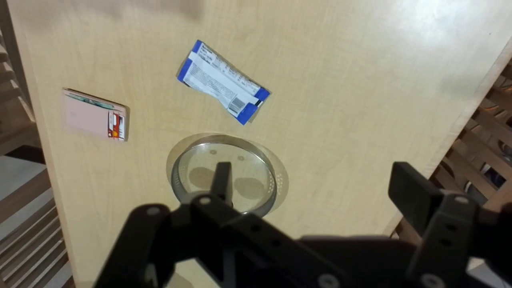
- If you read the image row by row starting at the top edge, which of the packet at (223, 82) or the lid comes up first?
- the packet
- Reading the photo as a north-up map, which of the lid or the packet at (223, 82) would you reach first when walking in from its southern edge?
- the lid
